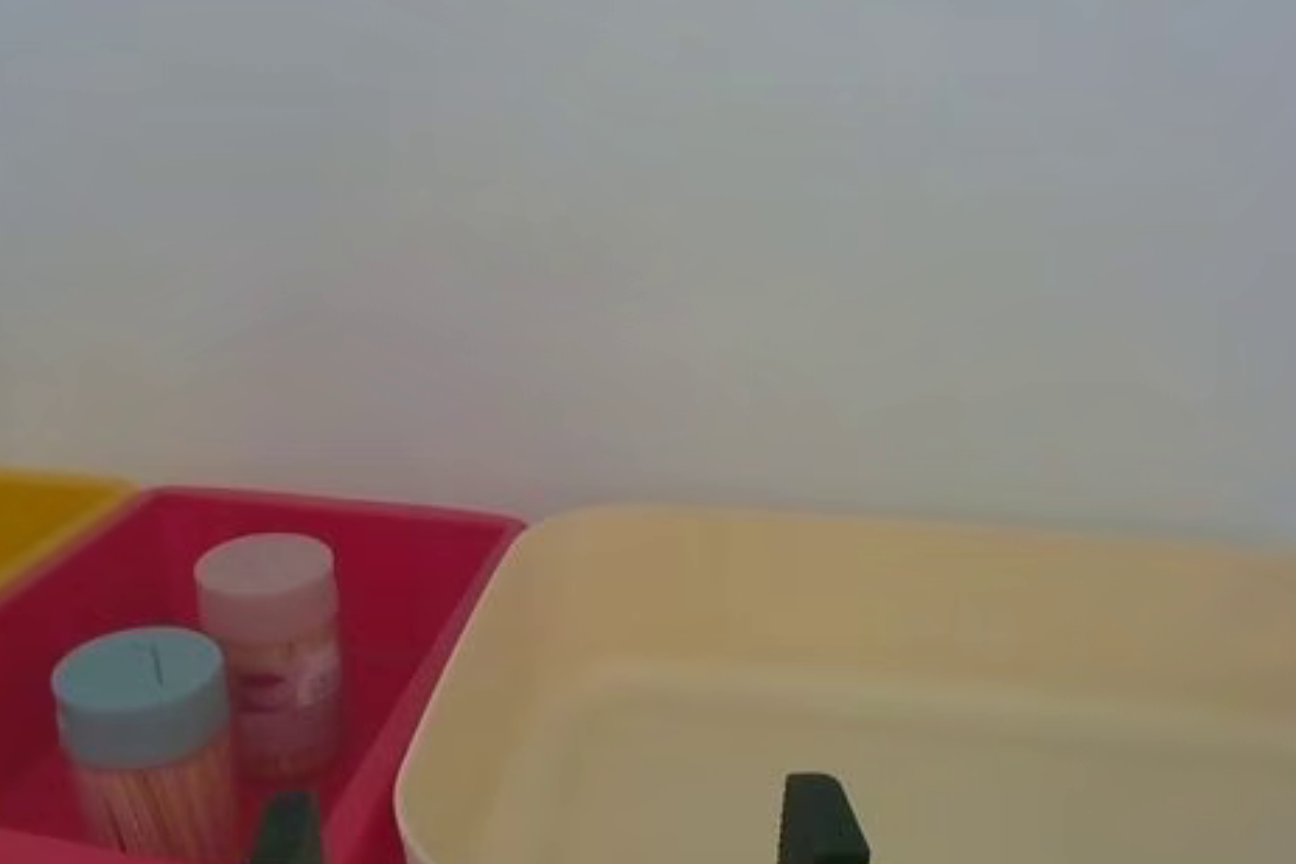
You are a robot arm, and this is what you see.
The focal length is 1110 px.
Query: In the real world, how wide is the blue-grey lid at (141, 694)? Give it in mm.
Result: 47 mm
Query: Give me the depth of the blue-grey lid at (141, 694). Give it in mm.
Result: 318 mm
